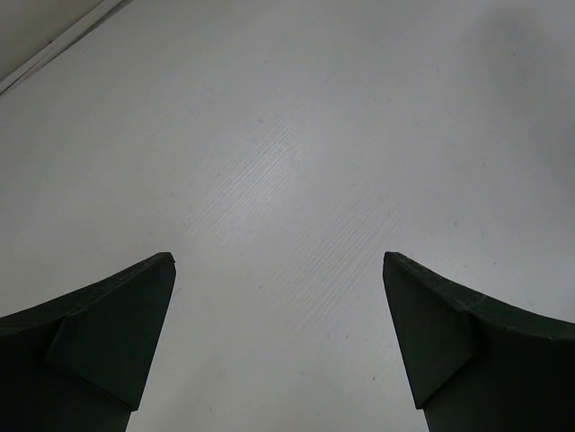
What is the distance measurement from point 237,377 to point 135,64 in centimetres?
35.4

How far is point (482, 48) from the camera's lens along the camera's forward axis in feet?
1.556

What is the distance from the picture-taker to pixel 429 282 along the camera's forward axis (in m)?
0.104

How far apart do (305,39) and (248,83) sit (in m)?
0.098

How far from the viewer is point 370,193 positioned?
40.1 cm

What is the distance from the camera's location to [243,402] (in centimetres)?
33.4

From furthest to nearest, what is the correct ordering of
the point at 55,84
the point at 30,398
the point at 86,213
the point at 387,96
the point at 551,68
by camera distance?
the point at 551,68 → the point at 387,96 → the point at 55,84 → the point at 86,213 → the point at 30,398

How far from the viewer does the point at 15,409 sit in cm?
6.8

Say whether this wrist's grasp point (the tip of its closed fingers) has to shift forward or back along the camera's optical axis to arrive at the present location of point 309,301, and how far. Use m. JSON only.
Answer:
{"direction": "forward", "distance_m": 0.215}

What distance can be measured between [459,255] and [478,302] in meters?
0.346

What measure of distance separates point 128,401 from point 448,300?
10.1cm

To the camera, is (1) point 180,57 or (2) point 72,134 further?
(1) point 180,57

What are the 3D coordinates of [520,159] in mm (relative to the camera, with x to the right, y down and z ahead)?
(293, -78, 443)

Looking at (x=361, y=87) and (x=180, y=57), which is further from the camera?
(x=361, y=87)

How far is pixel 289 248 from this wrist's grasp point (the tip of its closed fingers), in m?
0.224

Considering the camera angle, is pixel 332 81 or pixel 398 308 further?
pixel 332 81

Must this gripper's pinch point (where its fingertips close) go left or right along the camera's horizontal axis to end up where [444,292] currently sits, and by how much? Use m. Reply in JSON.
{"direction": "right", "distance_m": 0.048}

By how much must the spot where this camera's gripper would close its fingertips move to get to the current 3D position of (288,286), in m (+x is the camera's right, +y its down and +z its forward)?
(0.005, 0.051, 0.215)

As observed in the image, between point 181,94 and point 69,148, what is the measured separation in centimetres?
13.0

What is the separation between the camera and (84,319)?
87 mm

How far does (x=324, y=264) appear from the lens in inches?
14.78

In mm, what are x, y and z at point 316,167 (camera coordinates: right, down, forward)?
(30, -60, 398)

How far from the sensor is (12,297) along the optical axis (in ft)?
1.061

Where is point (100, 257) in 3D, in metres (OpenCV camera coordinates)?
(-0.186, 0.036, 0.343)

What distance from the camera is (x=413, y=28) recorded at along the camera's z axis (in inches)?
18.28

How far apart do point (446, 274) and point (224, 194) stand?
0.262 metres

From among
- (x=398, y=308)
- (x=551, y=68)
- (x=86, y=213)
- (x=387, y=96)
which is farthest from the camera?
(x=551, y=68)
